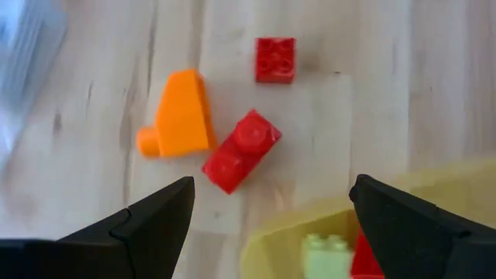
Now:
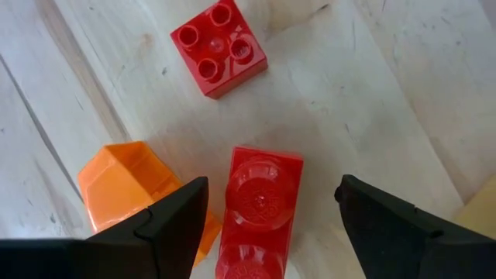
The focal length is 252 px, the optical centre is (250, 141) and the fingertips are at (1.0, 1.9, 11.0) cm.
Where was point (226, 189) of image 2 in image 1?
[238, 122]
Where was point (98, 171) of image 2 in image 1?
[182, 79]
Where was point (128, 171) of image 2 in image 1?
[196, 89]
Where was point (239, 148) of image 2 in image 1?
[255, 109]
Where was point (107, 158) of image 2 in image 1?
[190, 75]
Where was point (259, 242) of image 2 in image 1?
[240, 156]
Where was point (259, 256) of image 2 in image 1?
[236, 162]
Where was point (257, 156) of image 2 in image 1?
[262, 118]
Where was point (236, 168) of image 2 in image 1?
[247, 117]
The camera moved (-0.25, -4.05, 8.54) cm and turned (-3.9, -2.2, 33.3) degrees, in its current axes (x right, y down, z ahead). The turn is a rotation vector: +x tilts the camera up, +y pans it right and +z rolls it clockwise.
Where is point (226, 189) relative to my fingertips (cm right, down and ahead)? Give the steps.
In image 1: (238, 122)
Lens distortion: small
Without the rotation = (238, 122) rotated by (3.9, 2.2, -33.3) degrees = (234, 113)
Disparity in y = 113 - 189 = -76 px
Pixels from centre = 113 - 141 = -28 px
Depth = (focal length * move down - pixels from centre * move ahead) / disparity = (252 * (-4.05) - (-28) * 8.54) / (-76) = (-1020.6 - (-239.12)) / (-76) = -781.48 / (-76) = 10.3 cm
Right of the camera = (x - centre x) * depth / focal length = (226 - 250) * 10.3 / 252 = -1.0 cm
Down from the camera = (y - centre y) * depth / focal length = (189 - 141) * 10.3 / 252 = 2.0 cm
Offset = (right, down, depth) - fingertips = (-1.0, 2.0, 10.3) - (1.0, 1.9, 11.0) = (-2.0, 0.1, -0.7) cm
Between the fingers? yes
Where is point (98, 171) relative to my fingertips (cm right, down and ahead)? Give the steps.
In image 1: (182, 79)
Lens distortion: small
Without the rotation = (182, 79) rotated by (3.9, 2.2, -33.3) degrees = (163, 108)
Disparity in x = 163 - 98 = 65 px
Pixels from centre = 163 - 250 = -87 px
Depth = (focal length * move right - pixels from centre * move ahead) / disparity = (252 * (-0.25) - (-87) * 8.54) / 65 = (-63 - (-742.98)) / 65 = 679.98 / 65 = 10.5 cm
Right of the camera = (x - centre x) * depth / focal length = (98 - 250) * 10.5 / 252 = -6.3 cm
Down from the camera = (y - centre y) * depth / focal length = (171 - 141) * 10.5 / 252 = 1.2 cm
Offset = (right, down, depth) - fingertips = (-6.3, 1.2, 10.5) - (1.0, 1.9, 11.0) = (-7.3, -0.7, -0.5) cm
Between the fingers? no
